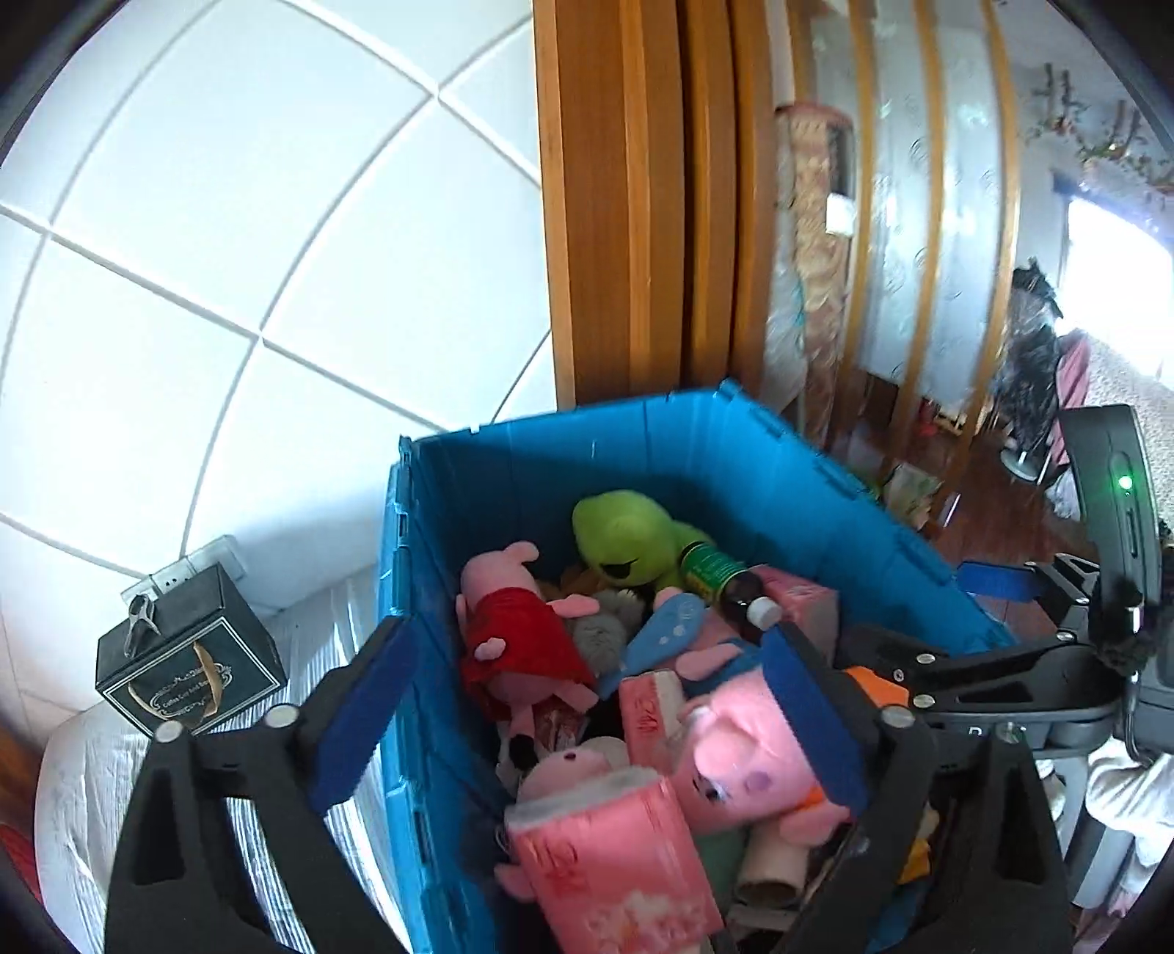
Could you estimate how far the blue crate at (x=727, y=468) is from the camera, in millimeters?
Somewhere near 535mm.
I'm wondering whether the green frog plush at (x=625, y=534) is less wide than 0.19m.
Yes.
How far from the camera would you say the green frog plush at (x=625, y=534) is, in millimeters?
The depth is 458mm.
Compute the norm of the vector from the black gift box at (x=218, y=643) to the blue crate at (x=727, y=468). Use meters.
Close to 0.692m.
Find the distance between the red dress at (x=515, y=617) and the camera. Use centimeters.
36.4cm.
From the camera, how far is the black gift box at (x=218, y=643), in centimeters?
The camera is 41.0cm from the black gift box at (x=218, y=643).
